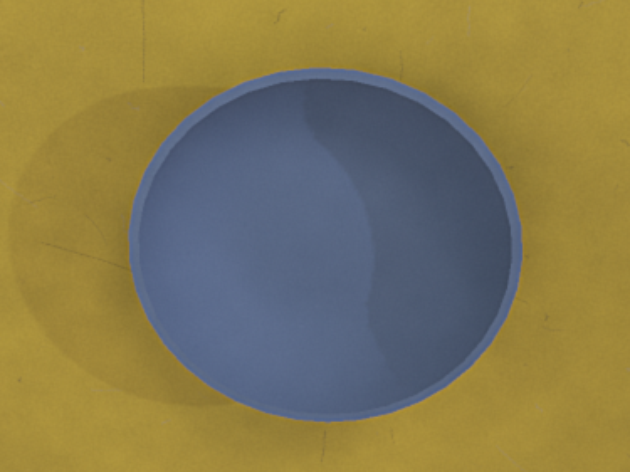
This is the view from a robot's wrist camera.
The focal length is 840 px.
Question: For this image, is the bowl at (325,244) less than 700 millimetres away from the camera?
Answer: Yes

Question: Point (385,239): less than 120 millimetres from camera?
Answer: No

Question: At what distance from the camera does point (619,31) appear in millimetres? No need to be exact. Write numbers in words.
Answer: Two hundred forty-one millimetres

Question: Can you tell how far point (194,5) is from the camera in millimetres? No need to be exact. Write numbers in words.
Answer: Two hundred forty-two millimetres

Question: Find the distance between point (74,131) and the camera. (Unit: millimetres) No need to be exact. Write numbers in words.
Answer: Two hundred sixty-one millimetres

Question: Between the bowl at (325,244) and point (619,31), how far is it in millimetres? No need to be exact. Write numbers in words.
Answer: One hundred eight millimetres

